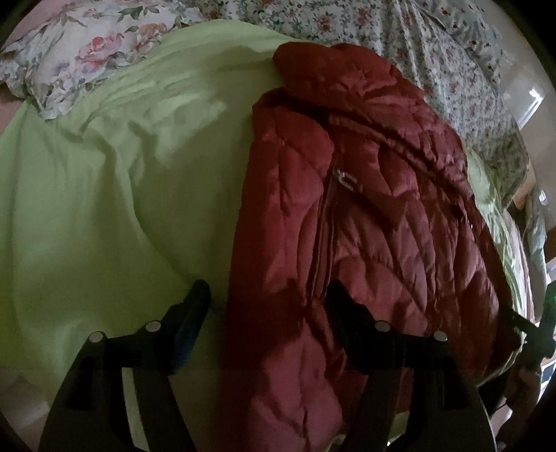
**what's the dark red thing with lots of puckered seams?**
it's a puffer jacket.

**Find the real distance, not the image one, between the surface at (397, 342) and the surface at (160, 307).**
13.9 cm

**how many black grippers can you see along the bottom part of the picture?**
two

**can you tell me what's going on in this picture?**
a dark red puffer jacket is laid out on a rumpled light green sheet with floral fabric around it, and black gripper fingers are reaching in from the bottom.

